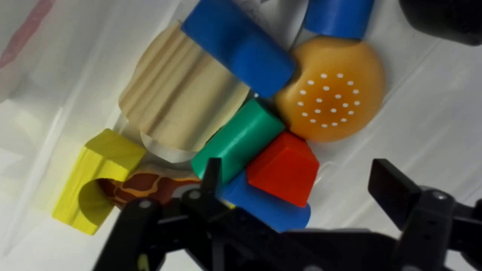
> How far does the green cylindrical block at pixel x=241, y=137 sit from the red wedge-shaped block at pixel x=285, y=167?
Around 3.2 centimeters
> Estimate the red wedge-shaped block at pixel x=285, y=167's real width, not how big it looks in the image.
Around 3.7 centimeters
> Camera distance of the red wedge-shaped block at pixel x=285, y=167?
Around 16.4 centimeters
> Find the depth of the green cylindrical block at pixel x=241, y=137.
Around 16.7 centimeters
